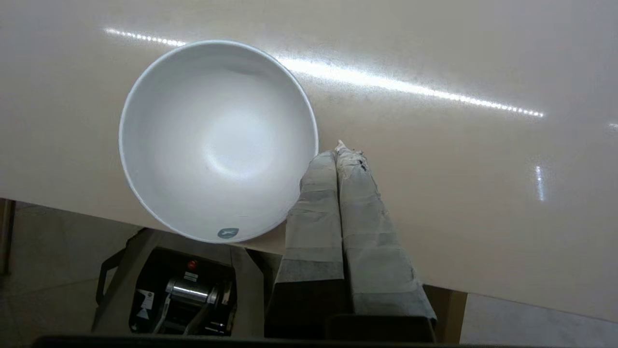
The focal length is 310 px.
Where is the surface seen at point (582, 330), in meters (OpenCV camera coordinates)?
(1.064, 0.608, 1.208)

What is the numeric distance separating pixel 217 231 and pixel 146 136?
0.072m

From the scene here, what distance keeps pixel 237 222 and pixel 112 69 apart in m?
0.147

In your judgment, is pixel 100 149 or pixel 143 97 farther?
pixel 100 149

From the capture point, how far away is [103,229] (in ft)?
3.918

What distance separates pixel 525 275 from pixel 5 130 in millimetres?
410

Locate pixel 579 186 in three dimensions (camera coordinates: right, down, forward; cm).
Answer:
(20.2, 0.8, 23.2)

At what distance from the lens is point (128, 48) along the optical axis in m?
0.221

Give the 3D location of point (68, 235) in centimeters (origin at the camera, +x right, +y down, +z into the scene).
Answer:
(-94.9, 23.1, 119.5)

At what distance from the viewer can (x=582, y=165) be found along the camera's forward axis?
0.756ft

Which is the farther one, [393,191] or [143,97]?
[393,191]

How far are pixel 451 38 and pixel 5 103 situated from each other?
328 mm

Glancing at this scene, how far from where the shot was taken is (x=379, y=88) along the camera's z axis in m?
0.225

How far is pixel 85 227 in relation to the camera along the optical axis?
1189 millimetres

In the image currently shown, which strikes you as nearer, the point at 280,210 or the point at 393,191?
the point at 280,210

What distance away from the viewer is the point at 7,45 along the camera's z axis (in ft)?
0.724

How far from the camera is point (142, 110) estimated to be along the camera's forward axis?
179 millimetres

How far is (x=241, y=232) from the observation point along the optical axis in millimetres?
187

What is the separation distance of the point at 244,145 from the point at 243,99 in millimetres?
32

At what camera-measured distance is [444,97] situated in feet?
0.739

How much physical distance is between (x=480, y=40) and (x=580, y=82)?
8.0cm
